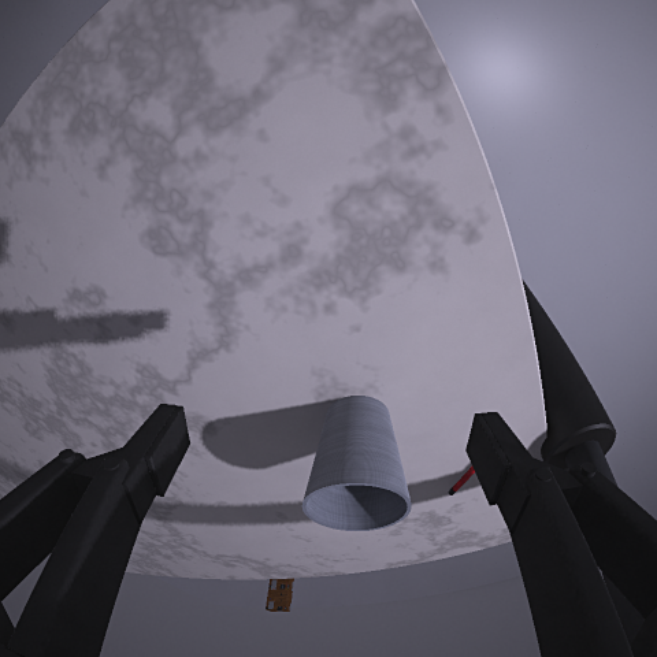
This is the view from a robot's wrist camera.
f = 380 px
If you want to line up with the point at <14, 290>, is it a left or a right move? The answer is left.
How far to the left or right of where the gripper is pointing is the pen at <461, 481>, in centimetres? 14.8 centimetres right, roughly.
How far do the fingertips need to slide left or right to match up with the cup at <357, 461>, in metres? Roughly 0.019 metres right.
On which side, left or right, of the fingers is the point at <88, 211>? The point at <88, 211>? left.
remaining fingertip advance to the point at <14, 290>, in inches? Still 6.7 inches.
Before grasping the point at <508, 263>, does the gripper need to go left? no
